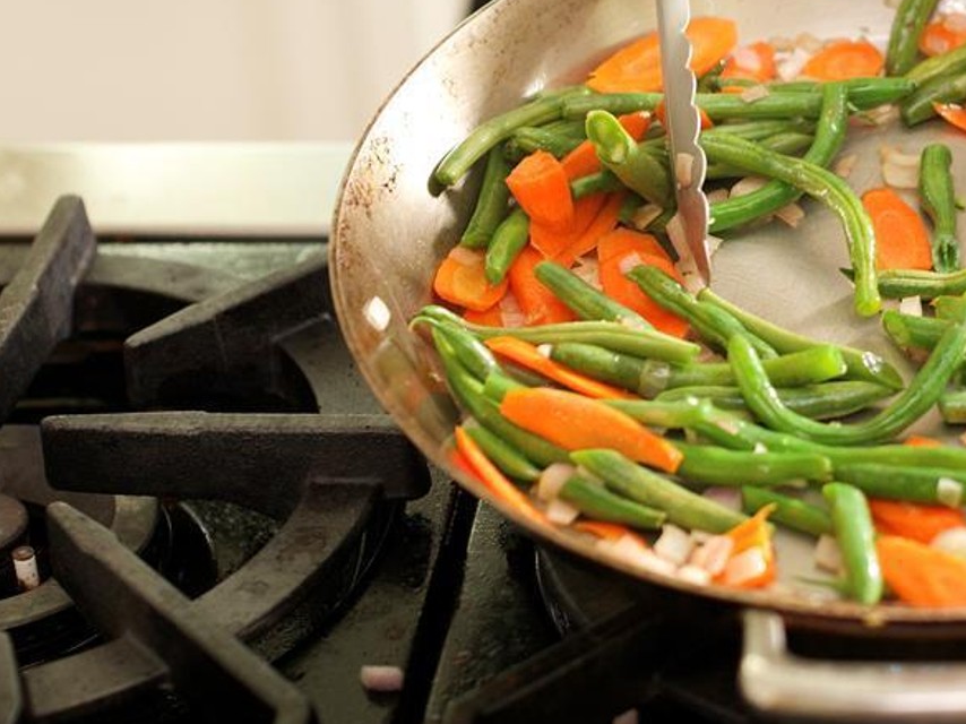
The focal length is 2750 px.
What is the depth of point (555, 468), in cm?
69.0
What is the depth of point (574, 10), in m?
0.83
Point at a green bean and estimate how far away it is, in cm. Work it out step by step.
Position in the image: (879, 422)
Edges: (752, 408), (956, 371)
Apparent span = √((956 - 752)² + (408 - 371)²) = 207 px
Actual span ≈ 5.3 cm
Depth = focal length · actual span / apparent span = 2750 · 5.3 / 207 = 70.4 cm
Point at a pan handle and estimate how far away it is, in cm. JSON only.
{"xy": [928, 681], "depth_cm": 57.8}
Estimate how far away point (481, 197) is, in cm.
78.8
